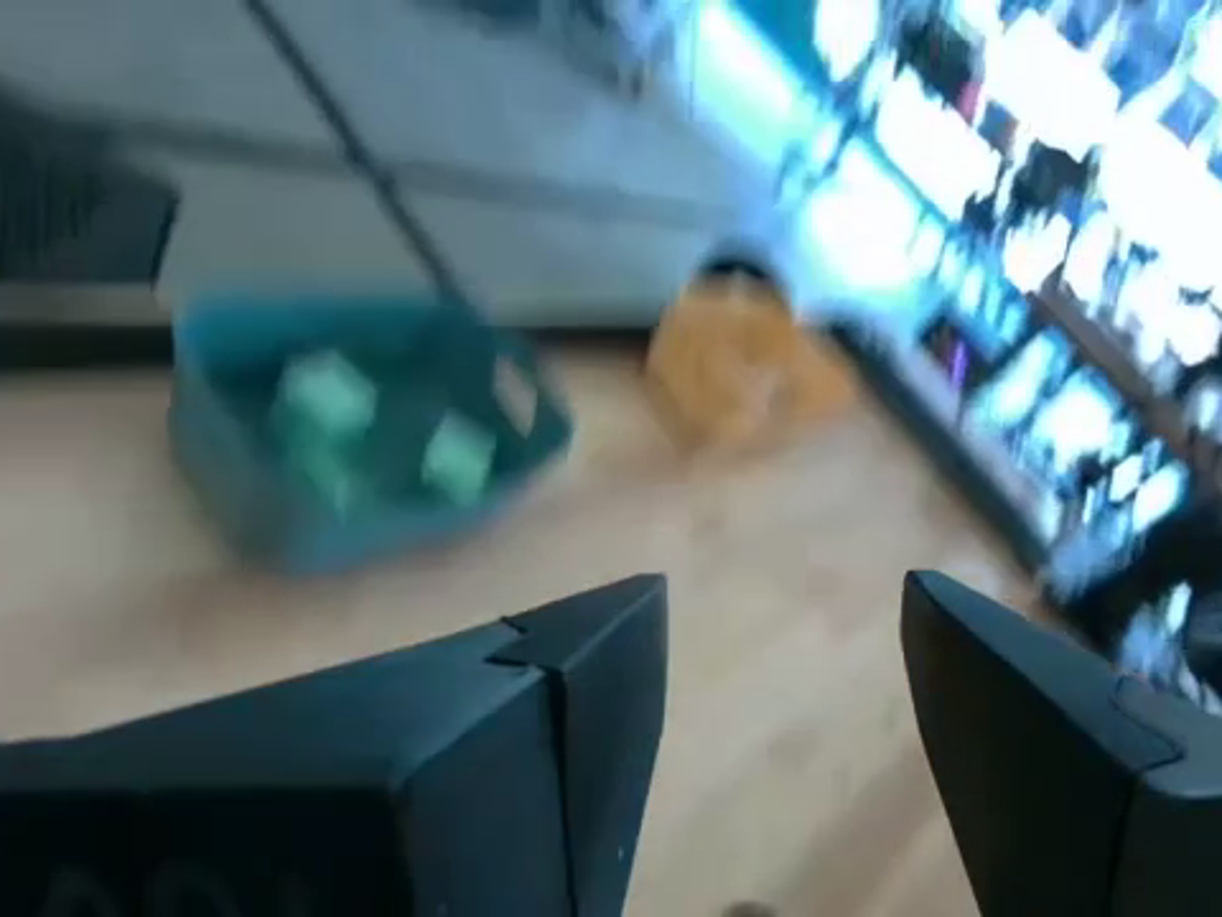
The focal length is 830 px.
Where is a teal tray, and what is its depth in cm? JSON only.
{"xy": [238, 332], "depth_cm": 32.9}
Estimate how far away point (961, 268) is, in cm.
435.9
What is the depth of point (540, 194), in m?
2.587
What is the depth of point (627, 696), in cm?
8.2
